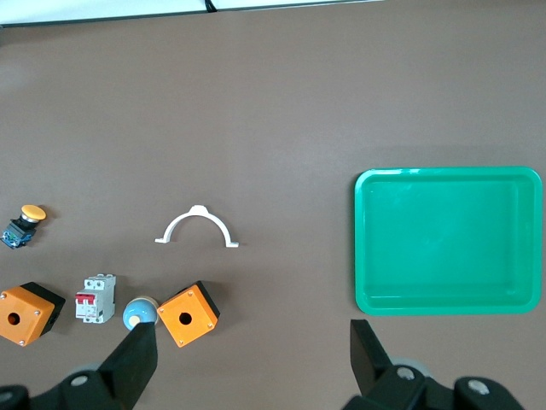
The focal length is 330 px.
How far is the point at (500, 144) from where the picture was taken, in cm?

61 centimeters

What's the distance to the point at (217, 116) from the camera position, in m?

0.61 meters

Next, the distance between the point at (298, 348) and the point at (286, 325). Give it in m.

0.05 meters

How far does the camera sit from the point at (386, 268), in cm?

62 centimeters

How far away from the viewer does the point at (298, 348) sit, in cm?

62 centimeters

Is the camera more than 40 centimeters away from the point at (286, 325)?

Yes

